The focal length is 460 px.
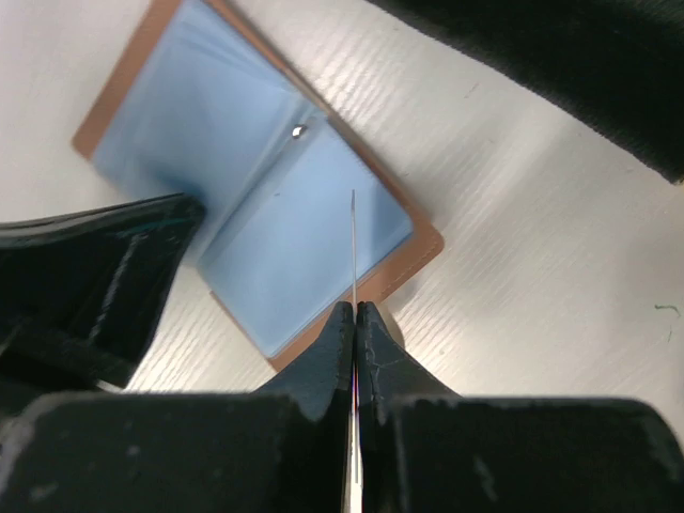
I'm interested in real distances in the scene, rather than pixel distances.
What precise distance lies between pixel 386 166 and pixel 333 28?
0.059 m

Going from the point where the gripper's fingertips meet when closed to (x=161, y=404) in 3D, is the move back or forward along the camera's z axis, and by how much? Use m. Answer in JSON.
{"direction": "back", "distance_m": 0.115}

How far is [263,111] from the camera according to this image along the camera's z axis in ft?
0.672

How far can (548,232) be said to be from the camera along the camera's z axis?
0.190m

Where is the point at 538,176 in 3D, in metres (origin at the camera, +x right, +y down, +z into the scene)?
(0.080, -0.032, 0.185)

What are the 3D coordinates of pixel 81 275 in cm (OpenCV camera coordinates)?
(-9.6, 0.7, 17.4)

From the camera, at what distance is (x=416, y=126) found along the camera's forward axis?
0.625 ft

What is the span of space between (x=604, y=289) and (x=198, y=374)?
210 millimetres

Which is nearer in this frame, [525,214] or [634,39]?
[634,39]

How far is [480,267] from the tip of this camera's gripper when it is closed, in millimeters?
78

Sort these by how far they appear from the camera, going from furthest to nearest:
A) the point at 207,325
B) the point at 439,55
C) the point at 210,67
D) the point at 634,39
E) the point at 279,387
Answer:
the point at 207,325 → the point at 210,67 → the point at 439,55 → the point at 634,39 → the point at 279,387

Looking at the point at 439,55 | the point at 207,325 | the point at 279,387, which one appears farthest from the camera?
the point at 207,325

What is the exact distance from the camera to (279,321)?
232 millimetres

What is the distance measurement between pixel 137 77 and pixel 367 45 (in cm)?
10.8

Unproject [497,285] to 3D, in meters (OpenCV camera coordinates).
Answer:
(0.069, 0.013, 0.202)

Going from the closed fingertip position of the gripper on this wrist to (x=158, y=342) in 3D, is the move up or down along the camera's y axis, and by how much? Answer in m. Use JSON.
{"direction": "down", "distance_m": 0.031}

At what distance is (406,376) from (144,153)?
191mm

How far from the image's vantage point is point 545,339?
204 millimetres

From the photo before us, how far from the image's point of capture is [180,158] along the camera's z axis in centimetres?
22.2

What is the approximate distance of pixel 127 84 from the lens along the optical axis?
217 mm

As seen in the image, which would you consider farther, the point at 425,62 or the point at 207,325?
the point at 207,325

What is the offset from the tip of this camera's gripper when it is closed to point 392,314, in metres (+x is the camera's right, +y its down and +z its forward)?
(0.020, 0.010, 0.070)

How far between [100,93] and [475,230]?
185mm

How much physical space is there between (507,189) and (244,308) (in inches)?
5.45

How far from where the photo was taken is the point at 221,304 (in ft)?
0.793

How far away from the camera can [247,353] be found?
24.7 cm

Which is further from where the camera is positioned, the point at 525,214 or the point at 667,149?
the point at 525,214
